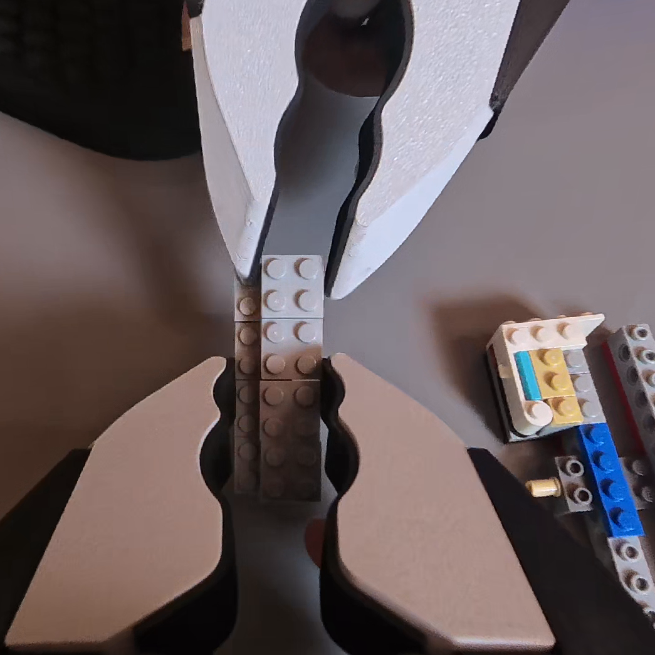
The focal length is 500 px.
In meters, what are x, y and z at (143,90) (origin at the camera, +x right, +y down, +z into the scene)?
(-0.078, -0.096, 0.220)

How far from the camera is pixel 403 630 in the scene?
62 millimetres

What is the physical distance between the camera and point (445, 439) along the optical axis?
0.097 metres

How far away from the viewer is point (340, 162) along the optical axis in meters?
0.227

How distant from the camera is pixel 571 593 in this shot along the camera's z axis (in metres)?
0.068

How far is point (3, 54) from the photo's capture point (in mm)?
232

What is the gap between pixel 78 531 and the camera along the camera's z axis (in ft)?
0.231

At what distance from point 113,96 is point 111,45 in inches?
1.24

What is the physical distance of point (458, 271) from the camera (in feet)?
0.655

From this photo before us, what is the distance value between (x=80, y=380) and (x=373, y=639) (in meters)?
0.149

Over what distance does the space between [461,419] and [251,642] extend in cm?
9.6

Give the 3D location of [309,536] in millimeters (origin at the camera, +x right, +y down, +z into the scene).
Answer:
(-6, 65, 147)

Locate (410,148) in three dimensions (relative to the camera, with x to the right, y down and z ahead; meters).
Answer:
(0.018, -0.039, 0.125)

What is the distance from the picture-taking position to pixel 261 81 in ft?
0.392

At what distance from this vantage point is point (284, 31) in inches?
4.71
